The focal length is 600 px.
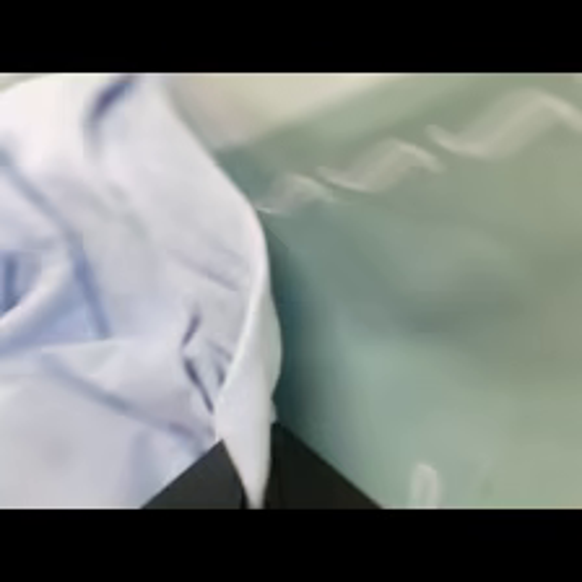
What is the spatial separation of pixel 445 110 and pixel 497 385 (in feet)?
0.250

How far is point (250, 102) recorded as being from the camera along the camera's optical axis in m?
0.185

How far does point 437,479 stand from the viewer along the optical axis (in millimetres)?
191

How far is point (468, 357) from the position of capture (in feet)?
0.564

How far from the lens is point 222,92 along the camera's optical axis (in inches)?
7.53

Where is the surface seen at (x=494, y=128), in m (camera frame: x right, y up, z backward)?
(0.057, 0.046, -0.141)

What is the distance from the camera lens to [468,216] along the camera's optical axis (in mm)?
155

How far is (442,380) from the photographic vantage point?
0.180 m

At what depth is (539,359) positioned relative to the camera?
6.20 inches

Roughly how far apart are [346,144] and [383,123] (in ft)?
0.048

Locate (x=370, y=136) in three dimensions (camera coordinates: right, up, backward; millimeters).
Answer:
(32, 52, -164)

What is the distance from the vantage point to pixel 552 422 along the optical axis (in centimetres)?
16.1

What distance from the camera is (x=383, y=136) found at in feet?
0.529

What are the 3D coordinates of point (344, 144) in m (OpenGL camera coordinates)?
(0.026, 0.052, -0.172)

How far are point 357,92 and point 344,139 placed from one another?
0.047 feet

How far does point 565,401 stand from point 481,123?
75mm
